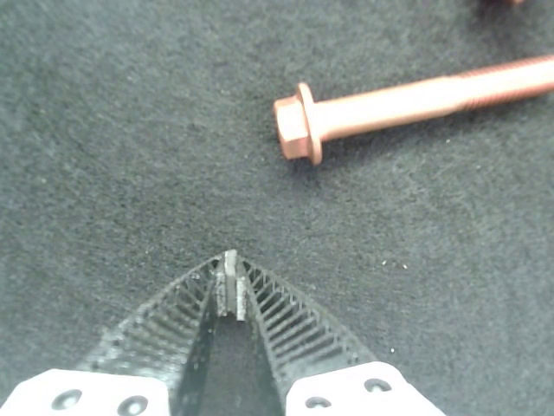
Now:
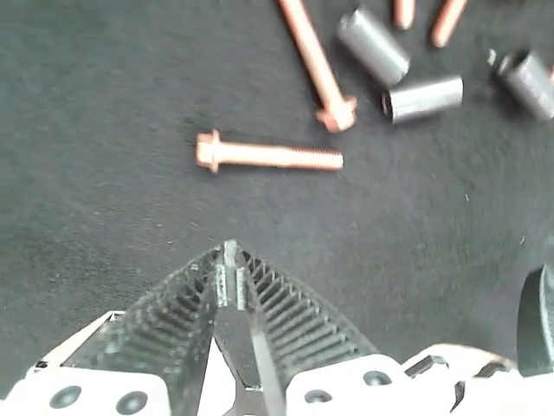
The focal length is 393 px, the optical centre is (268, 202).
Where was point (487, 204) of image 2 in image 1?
out of view
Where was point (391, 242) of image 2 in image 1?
out of view
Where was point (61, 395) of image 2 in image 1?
on the gripper
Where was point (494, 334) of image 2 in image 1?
out of view
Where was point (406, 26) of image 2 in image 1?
out of view
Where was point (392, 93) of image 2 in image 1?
out of view
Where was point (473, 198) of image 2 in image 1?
out of view
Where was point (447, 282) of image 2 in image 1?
out of view
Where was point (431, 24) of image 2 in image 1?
out of view
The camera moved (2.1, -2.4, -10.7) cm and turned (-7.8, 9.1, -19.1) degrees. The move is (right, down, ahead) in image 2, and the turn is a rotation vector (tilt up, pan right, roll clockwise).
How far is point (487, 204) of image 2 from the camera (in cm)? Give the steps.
In image 1: out of view, so can't triangulate
Depth ≈ 21.3 cm
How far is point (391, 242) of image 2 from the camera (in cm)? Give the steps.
In image 1: out of view, so can't triangulate
Depth ≈ 22.2 cm
